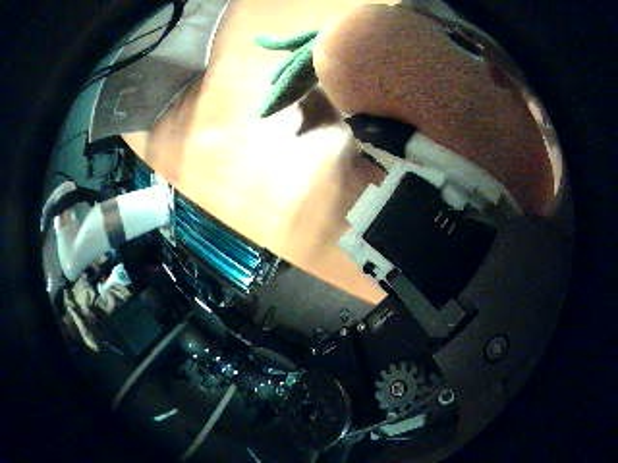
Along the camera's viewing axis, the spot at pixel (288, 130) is twelve centimetres out.
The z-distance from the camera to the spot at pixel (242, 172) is fifteen centimetres.
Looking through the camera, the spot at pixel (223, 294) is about forty-nine centimetres away.
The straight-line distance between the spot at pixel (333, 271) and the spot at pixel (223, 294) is fifty-three centimetres.
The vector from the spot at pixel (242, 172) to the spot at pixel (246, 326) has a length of two hundred thirty-one centimetres.
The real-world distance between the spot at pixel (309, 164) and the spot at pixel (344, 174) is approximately three centimetres.
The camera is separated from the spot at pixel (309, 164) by thirteen centimetres.
